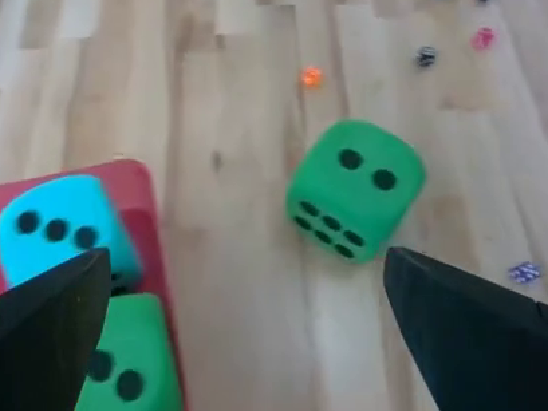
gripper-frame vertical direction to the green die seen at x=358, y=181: down
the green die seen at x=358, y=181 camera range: 0.300 m
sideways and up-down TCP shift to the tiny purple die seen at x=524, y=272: right: 0.239 m, down: 0.125 m
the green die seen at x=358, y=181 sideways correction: right: 0.091 m
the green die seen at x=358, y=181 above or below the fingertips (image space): above
